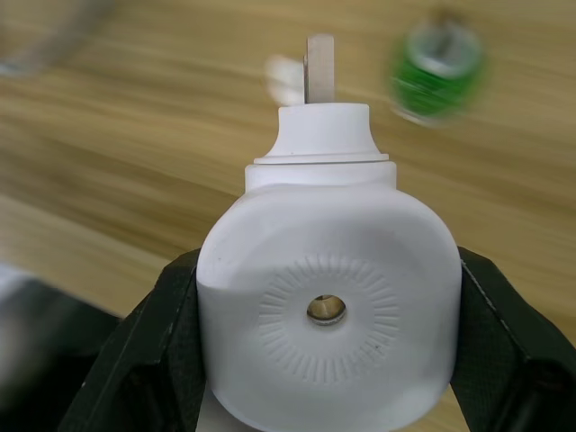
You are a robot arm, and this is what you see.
1. How far away from the viewer does the spot at pixel [469, 265] sit (meters)? Roughly is fine. Tell me briefly.
Roughly 0.08 meters from the viewpoint.
2. In this image, is the heater @ [328, 310] over 0.056 meters away from the camera?
yes
3. Depth to the spot at pixel [355, 117], please. I need it in meters. Roughly is fine. Tell me briefly.
Estimated at 0.08 meters.
4. What's the length of the vector from the spot at pixel [469, 265] to the heater @ [328, 310] (meters)? Roughly is fine. Tell me briefly.
I'd say 0.03 meters.
5. Calculate the distance from the spot at pixel [350, 314] to the spot at pixel [355, 117]. I need it in meters. Roughly is fine. Tell me briefly.
About 0.04 meters.
6. Quick one: depth of the spot at pixel [384, 389] (meters)? Roughly is fine. Tell me briefly.
Maybe 0.08 meters.
7. what depth is the spot at pixel [165, 335] at
I need it in meters. Roughly is fine. Tell me briefly.
It's about 0.06 meters away.
